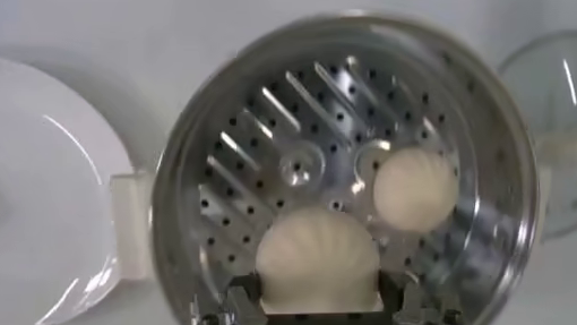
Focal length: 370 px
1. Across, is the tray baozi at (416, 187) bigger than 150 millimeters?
No
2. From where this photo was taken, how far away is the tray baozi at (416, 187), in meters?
0.311 meters
